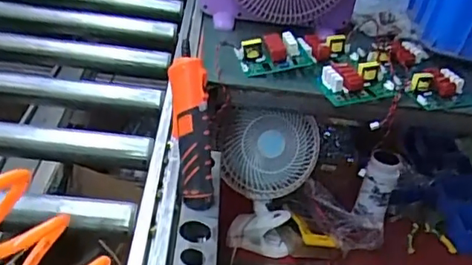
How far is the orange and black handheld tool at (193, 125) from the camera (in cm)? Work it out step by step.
Opposite edges: (184, 40), (197, 209)
Actual size parallel to the image plane ≈ 22.1 cm
Apparent size = √((197 − 184)² + (209 − 40)²) = 169 px
Focal length ≈ 550 px
Distance = focal length × actual size / apparent size = 550 × 22.1 / 169 = 71.9 cm
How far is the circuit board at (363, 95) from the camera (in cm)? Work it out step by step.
Opposite edges: (322, 93), (395, 90)
Actual size parallel to the image plane ≈ 12.4 cm
Apparent size = √((395 − 322)² + (93 − 90)²) = 73 px
Distance = focal length × actual size / apparent size = 550 × 12.4 / 73 = 93.4 cm
